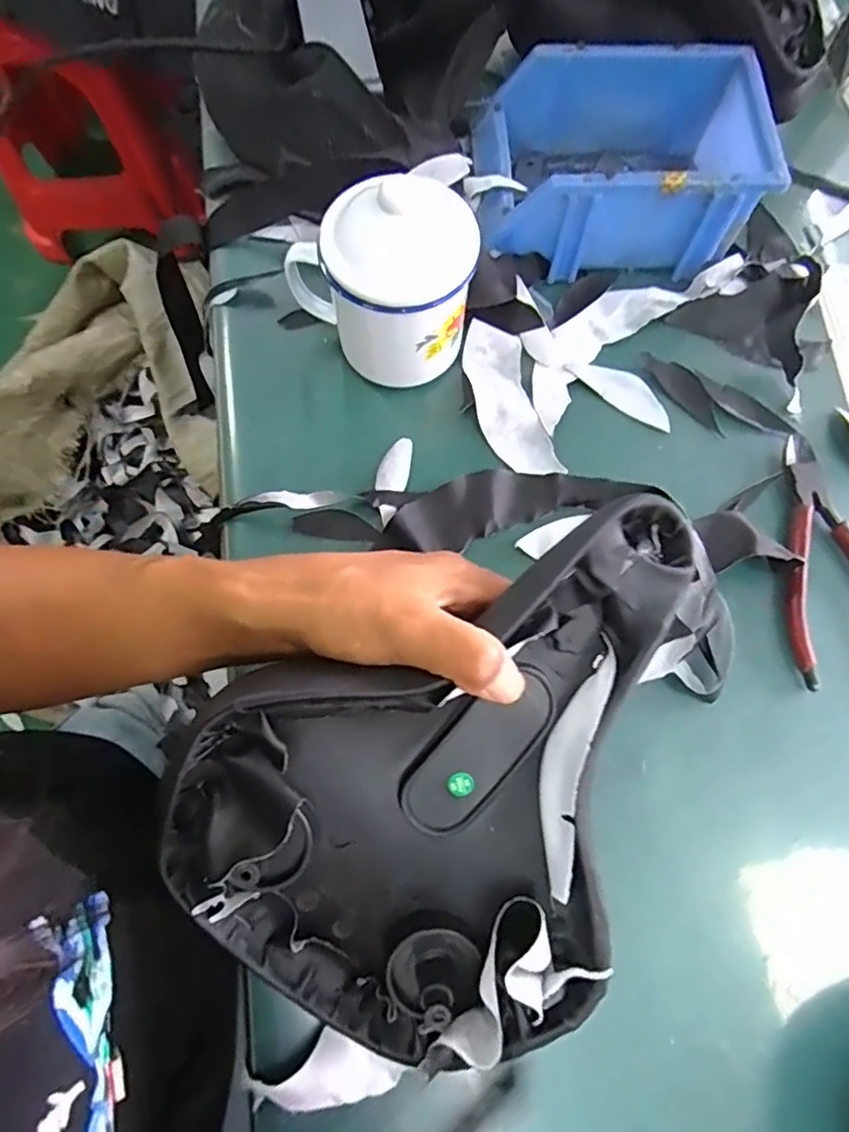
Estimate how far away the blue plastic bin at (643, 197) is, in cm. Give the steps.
Endpoints: (474, 163), (786, 163)
Physical size: about 20.7 cm
Apparent size = 786 - 474 = 312 px
Focal length: about 620 px
Depth = focal length * physical size / apparent size = 620 * 20.7 / 312 = 41.1 cm
